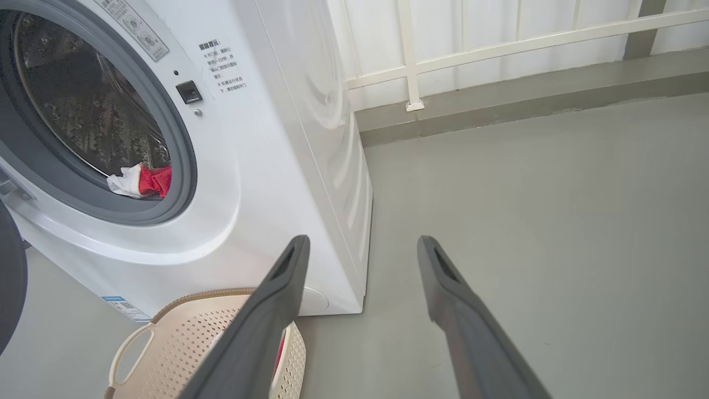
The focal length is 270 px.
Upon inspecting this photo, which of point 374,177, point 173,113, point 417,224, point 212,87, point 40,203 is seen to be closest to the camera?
point 212,87

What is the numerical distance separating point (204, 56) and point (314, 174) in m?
0.170

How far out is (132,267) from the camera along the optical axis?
0.478 meters

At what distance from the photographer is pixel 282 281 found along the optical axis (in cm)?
8.1

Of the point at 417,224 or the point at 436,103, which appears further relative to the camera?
the point at 436,103

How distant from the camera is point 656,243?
47.1 centimetres

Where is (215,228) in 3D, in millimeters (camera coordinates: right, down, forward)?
(-207, 44, 414)

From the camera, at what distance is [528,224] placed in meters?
0.583

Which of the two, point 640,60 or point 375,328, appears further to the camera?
point 640,60

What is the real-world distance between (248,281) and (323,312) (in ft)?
0.486

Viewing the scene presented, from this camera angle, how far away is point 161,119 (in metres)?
0.308

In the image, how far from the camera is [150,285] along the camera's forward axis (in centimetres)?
51.0

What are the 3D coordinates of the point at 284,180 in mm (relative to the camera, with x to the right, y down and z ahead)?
(-80, -22, 327)

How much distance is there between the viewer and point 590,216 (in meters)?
0.553

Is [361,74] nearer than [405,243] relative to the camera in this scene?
No

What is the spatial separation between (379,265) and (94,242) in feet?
1.740

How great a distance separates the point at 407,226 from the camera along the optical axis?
0.673 meters

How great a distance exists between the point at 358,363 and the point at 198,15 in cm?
50.7

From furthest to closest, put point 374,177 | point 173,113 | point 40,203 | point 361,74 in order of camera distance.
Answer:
1. point 361,74
2. point 374,177
3. point 40,203
4. point 173,113

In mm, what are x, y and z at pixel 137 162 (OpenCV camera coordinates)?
(-372, -64, 468)

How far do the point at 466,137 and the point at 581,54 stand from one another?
53.4cm

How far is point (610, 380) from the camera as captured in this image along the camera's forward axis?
34.7cm

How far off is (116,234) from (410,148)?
2.674 ft
